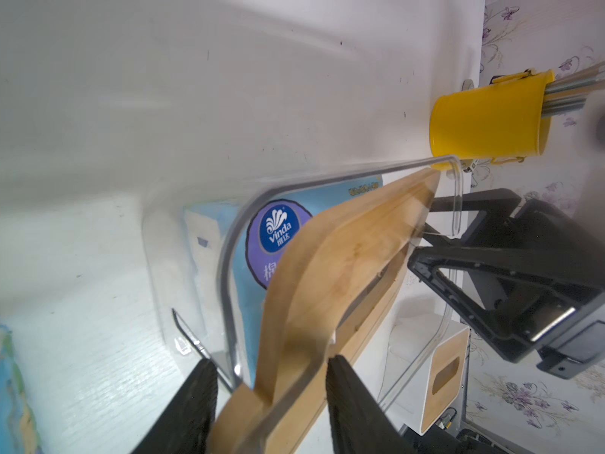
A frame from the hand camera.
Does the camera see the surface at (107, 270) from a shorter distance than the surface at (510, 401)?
Yes.

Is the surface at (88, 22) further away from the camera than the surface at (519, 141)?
No.

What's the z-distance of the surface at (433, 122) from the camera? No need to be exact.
397 millimeters.

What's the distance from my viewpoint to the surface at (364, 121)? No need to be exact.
284 millimeters.

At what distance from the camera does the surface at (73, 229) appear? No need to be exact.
118 millimeters.

